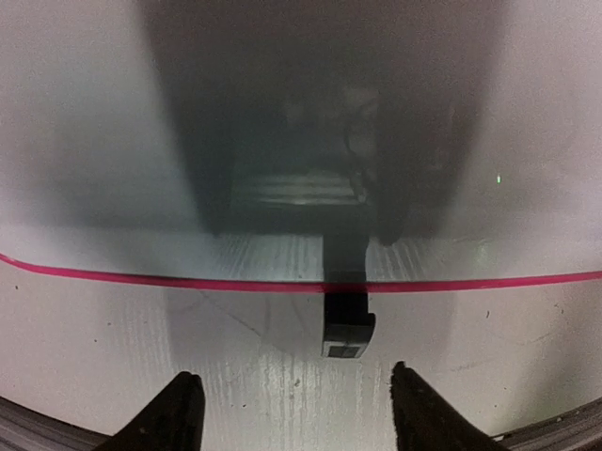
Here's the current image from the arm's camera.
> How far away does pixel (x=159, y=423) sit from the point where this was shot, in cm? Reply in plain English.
Pixel (x=159, y=423) appears at a camera distance of 6.3 cm.
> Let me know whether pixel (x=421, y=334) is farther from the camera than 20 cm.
no
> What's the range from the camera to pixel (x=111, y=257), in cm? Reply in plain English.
In this image, the depth of pixel (x=111, y=257) is roughly 12.3 cm.
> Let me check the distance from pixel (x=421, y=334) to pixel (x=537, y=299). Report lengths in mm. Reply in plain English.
As the crow flies, pixel (x=421, y=334) to pixel (x=537, y=299) is 62 mm.
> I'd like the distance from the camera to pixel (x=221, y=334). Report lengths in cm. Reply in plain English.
The distance from the camera to pixel (x=221, y=334) is 12.4 cm.
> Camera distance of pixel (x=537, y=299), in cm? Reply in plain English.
Relative to the camera, pixel (x=537, y=299) sits at a depth of 11.9 cm.
